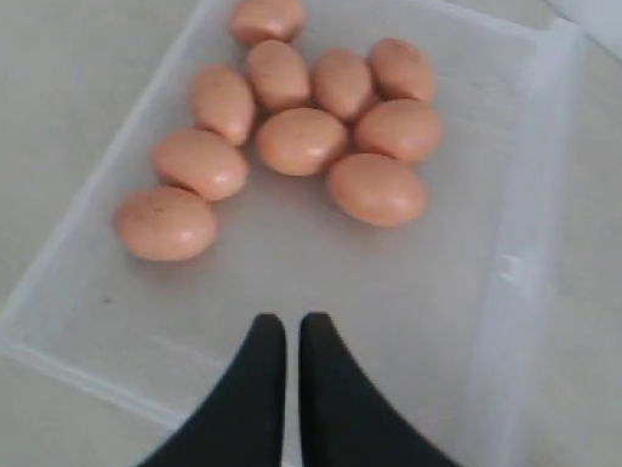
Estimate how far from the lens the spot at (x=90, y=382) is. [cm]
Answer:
It's 32.6 cm away.
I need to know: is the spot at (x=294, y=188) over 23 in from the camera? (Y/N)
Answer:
N
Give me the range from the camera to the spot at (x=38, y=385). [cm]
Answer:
32.4 cm or so.
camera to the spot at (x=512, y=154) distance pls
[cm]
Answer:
Approximately 43.1 cm.
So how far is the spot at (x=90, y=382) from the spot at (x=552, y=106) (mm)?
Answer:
Roughly 374 mm.
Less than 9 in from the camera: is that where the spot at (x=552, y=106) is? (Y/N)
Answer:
N
